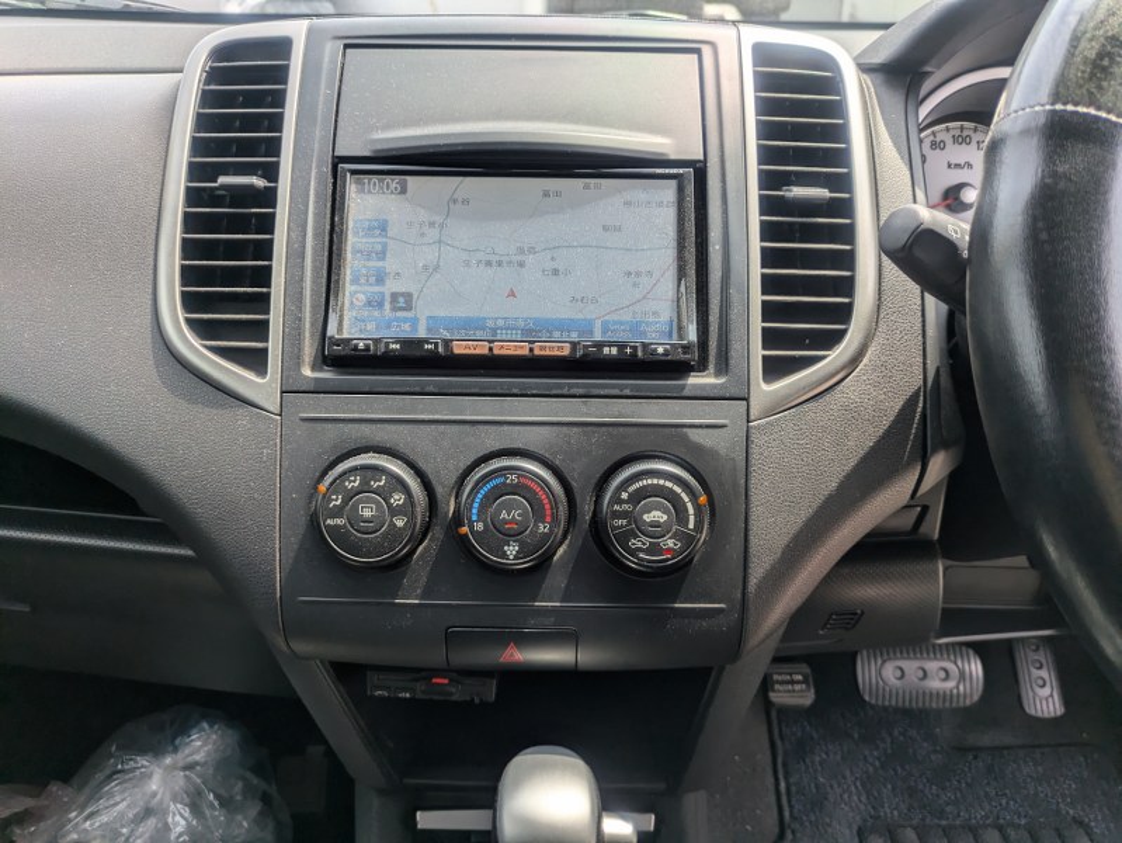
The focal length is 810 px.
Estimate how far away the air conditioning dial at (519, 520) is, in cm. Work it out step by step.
Edges: (511, 456), (511, 570)
Actual span ≈ 5.2 cm
Apparent span = 570 - 456 = 114 px
Depth = focal length × actual span / apparent span = 810 × 5.2 / 114 = 36.9 cm
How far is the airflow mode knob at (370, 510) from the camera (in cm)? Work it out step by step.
Edges: (313, 510), (428, 510)
Actual span ≈ 5.2 cm
Apparent span = 428 - 313 = 115 px
Depth = focal length × actual span / apparent span = 810 × 5.2 / 115 = 36.6 cm
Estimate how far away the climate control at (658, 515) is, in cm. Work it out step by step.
Edges: (651, 457), (651, 574)
Actual span ≈ 5.3 cm
Apparent span = 574 - 457 = 117 px
Depth = focal length × actual span / apparent span = 810 × 5.3 / 117 = 36.7 cm
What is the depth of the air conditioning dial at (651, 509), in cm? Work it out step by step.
Edges: (651, 457), (651, 574)
Actual span ≈ 5.3 cm
Apparent span = 574 - 457 = 117 px
Depth = focal length × actual span / apparent span = 810 × 5.3 / 117 = 36.7 cm
